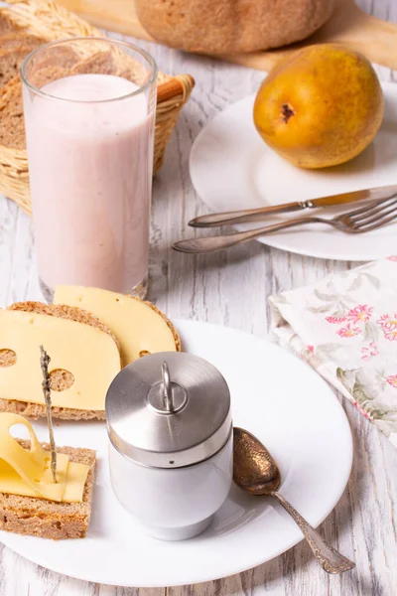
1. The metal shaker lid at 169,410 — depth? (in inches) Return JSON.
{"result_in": 22.9}
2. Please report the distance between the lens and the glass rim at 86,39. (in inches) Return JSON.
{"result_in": 28.7}
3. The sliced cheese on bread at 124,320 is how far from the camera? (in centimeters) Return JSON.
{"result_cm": 70.7}
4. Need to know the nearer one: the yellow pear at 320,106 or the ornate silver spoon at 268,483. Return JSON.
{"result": "ornate silver spoon"}
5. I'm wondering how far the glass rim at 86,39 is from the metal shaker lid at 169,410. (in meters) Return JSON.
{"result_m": 0.246}
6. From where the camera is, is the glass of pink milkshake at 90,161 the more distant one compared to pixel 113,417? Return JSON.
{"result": true}
